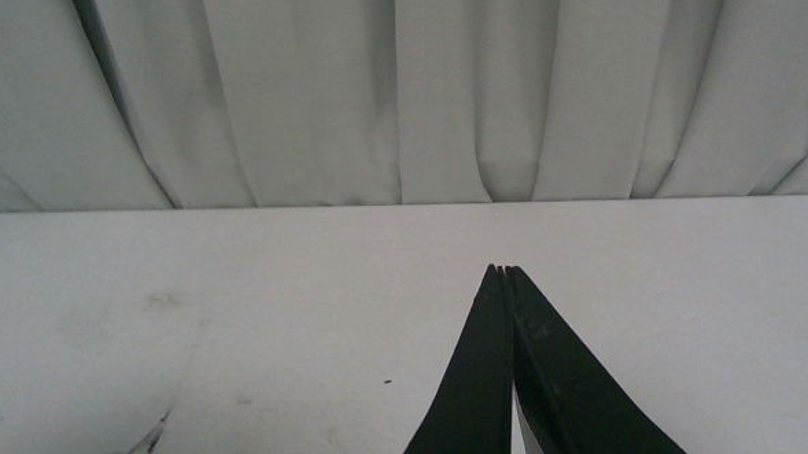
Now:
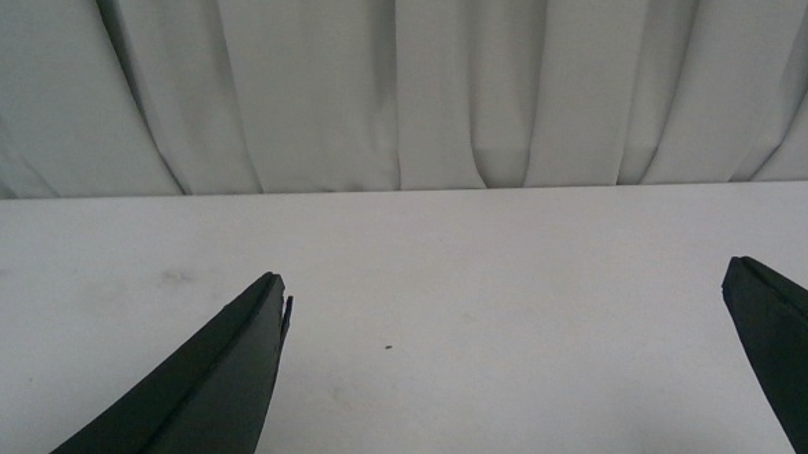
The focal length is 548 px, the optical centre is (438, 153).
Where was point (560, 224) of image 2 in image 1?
[571, 242]
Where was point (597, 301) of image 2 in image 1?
[612, 329]
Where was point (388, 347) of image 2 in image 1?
[388, 382]
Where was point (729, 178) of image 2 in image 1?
[749, 192]
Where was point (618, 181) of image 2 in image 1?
[631, 195]
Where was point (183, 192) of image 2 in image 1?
[173, 206]
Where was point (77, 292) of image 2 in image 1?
[57, 317]
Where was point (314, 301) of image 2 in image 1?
[308, 328]
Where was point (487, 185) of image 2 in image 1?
[493, 199]
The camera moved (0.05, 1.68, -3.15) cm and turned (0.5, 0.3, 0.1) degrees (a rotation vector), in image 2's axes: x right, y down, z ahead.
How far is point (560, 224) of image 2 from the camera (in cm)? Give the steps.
Same point in image 1: (571, 242)
Lens distortion: small
Corrected for the turn = (571, 242) rotated by (-0.5, -0.3, -0.1) degrees = (568, 247)
Shift in y = 247 - 224 = 23 px
Pixels from centre = 247 - 153 = 94 px
Depth = (focal length * move down - pixels from centre * move ahead) / shift = (548 * 1.68 - 94 * (-3.15)) / 23 = (920.64 - (-296.1)) / 23 = 1216.74 / 23 = 52.9 cm
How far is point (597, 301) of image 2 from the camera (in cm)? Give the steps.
Same point in image 1: (612, 329)
Lens distortion: small
Corrected for the turn = (612, 329) rotated by (-0.5, -0.3, -0.1) degrees = (610, 334)
Shift in y = 334 - 301 = 33 px
Pixels from centre = 334 - 153 = 181 px
Depth = (focal length * move down - pixels from centre * move ahead) / shift = (548 * 1.68 - 181 * (-3.15)) / 33 = (920.64 - (-570.15)) / 33 = 1490.79 / 33 = 45.2 cm
